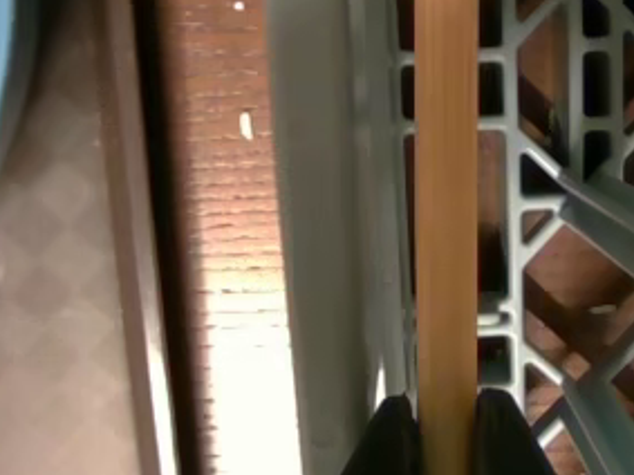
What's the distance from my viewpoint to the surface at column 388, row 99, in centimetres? 16.2 cm
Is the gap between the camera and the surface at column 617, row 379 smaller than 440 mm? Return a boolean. true
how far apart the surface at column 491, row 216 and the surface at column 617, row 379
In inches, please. 2.4 in
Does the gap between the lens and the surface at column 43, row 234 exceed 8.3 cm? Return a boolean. true
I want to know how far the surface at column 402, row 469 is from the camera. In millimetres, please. 78 mm
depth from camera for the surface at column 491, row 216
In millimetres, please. 178 mm
